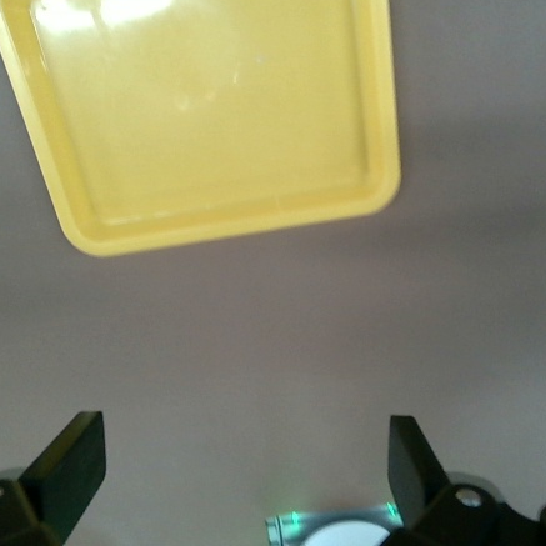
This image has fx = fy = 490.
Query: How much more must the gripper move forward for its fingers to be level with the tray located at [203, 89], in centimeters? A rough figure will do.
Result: 31 centimeters.
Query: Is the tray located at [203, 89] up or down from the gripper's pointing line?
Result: Up.
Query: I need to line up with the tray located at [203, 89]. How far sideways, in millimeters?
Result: Left 62 millimeters.
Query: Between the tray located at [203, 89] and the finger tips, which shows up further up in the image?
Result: The tray located at [203, 89].
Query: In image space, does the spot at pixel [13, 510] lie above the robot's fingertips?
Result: No.
